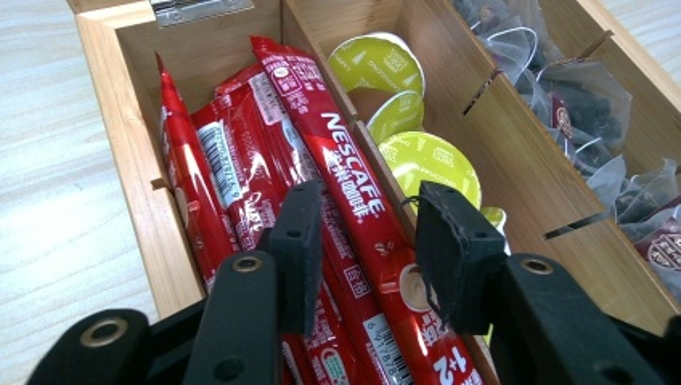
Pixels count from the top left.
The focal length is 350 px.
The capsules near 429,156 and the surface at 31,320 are 19 cm apart.
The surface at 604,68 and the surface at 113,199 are 24 cm apart.
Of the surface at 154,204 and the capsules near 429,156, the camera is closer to the surface at 154,204.
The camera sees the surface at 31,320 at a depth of 15 cm.
